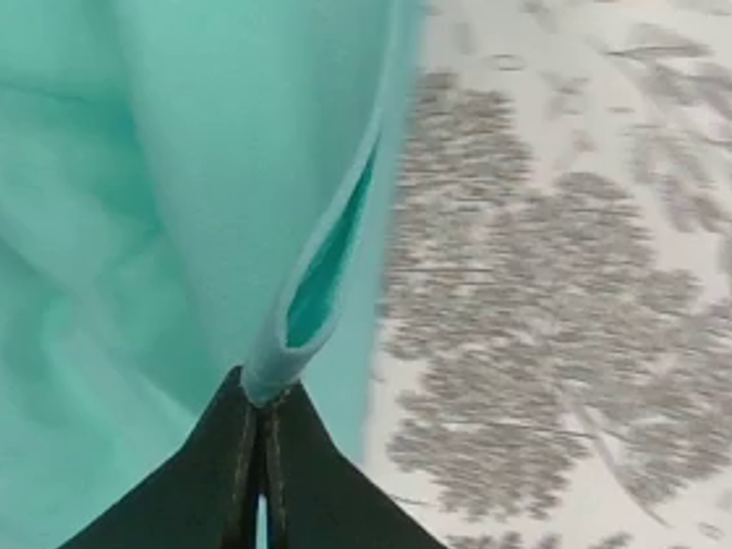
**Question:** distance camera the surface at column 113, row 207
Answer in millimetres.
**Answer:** Roughly 265 mm.

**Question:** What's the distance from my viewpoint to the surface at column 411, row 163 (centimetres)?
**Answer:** The depth is 27.7 cm.

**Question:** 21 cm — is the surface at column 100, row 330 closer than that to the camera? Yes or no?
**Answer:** no

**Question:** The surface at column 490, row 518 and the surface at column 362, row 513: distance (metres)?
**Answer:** approx 0.245 m

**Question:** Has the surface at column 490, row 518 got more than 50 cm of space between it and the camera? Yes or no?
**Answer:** no

